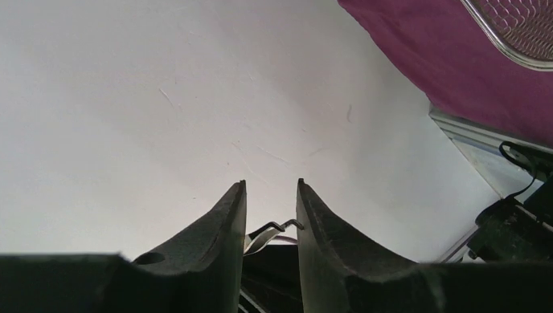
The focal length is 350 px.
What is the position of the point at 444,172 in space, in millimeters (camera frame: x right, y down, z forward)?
(362, 34, 749)

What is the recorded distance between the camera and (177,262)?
0.068m

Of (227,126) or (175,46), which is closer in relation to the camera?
(175,46)

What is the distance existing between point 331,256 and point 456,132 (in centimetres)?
67.5

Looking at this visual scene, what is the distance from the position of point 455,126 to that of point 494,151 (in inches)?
3.35

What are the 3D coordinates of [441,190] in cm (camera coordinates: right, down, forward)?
(36.3, 7.5, 76.2)

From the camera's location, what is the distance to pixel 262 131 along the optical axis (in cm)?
66.9

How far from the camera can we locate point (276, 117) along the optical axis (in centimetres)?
66.5

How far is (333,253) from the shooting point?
7.4 cm

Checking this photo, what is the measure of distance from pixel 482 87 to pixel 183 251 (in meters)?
0.464

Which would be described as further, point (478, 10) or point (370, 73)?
point (370, 73)

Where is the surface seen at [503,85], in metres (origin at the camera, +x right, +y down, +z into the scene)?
(0.259, -0.081, 0.392)

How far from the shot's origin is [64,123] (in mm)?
615

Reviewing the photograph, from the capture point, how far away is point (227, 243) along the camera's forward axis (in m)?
0.087

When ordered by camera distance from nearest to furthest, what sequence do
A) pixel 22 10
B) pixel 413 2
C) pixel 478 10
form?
pixel 478 10 → pixel 413 2 → pixel 22 10

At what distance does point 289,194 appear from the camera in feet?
2.346

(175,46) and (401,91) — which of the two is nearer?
(175,46)

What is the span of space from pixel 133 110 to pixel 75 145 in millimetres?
126

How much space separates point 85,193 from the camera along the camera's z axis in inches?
25.84

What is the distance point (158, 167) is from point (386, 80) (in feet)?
1.543

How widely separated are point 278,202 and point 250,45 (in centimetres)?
31.5

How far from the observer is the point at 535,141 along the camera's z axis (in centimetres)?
43.9

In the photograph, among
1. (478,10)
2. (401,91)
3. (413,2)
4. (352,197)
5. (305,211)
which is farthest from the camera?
(352,197)
